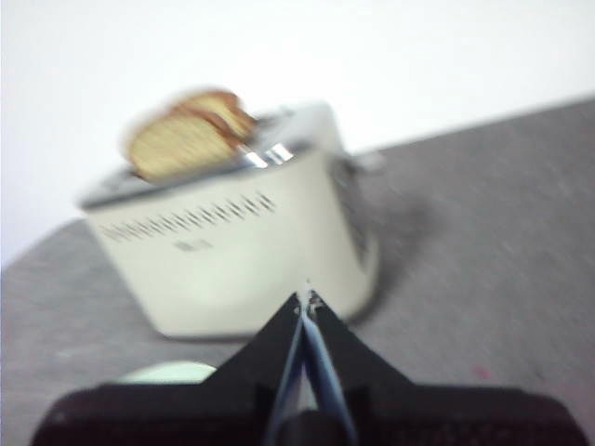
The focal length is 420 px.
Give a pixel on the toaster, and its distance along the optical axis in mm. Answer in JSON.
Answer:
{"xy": [232, 255], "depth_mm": 359}

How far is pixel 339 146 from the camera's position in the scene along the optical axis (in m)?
0.383

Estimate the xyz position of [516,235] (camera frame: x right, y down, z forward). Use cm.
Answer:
(21.8, 1.4, 43.4)

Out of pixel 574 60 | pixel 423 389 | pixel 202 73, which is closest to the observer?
pixel 423 389

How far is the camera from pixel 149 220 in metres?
0.361

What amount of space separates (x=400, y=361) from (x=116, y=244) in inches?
10.67

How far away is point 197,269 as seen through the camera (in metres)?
0.378

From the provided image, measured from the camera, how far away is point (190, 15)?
72.8 cm

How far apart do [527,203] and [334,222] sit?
10.34 inches

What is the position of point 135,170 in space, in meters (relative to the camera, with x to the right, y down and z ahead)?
(-0.154, -0.047, 0.382)

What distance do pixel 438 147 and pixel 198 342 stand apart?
494mm

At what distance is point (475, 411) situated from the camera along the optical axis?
5.5 cm

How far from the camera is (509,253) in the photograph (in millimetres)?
412

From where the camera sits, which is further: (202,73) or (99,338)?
(202,73)

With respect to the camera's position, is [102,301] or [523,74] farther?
[523,74]

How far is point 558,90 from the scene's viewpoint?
677mm

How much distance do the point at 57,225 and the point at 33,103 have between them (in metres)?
0.307

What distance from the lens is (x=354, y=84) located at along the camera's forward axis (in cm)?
73.5
